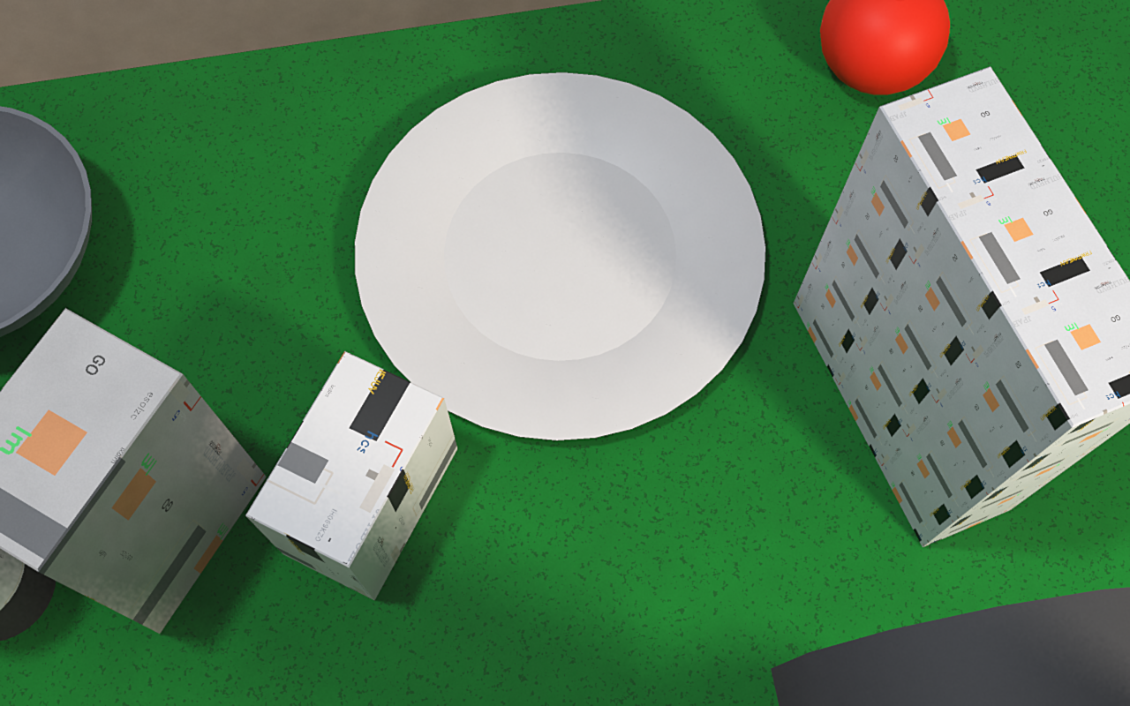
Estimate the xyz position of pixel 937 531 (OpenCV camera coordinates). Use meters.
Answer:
(0.189, 0.091, 0.607)

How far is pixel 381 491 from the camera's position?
0.559 meters

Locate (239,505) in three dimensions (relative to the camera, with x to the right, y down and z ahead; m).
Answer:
(-0.172, 0.080, 0.631)

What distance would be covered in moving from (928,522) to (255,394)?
14.48 inches

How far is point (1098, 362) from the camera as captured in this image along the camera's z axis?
18.02 inches

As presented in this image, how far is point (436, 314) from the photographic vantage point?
67.4 centimetres

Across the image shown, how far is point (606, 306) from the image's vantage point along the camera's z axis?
68.1 cm

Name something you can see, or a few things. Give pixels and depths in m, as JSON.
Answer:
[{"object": "box", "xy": [115, 472], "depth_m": 0.490}]

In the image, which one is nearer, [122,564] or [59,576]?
[59,576]

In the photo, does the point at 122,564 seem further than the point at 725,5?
No

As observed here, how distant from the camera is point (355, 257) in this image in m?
0.681

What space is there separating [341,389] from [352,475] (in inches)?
1.72

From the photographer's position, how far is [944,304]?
0.511m

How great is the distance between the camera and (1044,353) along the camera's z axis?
1.506ft

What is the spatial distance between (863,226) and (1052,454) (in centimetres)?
13.4

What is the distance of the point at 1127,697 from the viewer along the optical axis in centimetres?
22.7

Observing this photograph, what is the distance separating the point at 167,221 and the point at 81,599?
8.76 inches

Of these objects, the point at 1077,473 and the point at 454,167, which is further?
the point at 454,167
